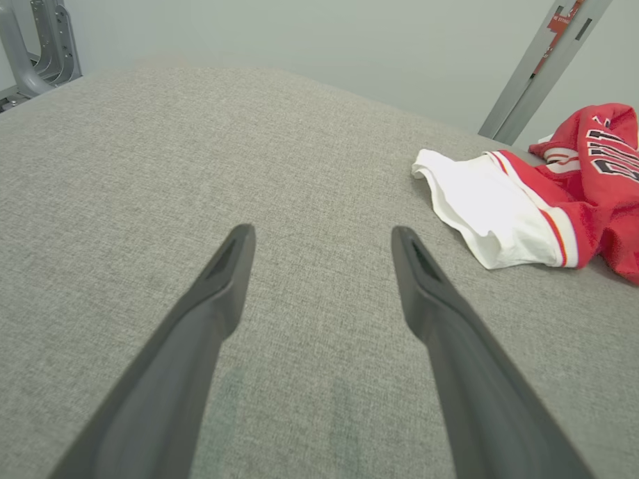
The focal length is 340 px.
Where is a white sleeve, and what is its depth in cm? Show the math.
Pixel: (483, 206)
Endpoints: (432, 150), (534, 262)
Size in pixels = √((534 − 432)² + (262 − 150)²) = 151 px
True size ≈ 11.1 cm
Distance from the camera = focal length × true size / size in pixels = 340 × 11.1 / 151 = 25.0 cm
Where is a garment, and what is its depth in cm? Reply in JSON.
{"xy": [604, 203], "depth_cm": 22.3}
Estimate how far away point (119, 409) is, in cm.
5.6
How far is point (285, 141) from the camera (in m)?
0.281
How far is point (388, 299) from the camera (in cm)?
18.8
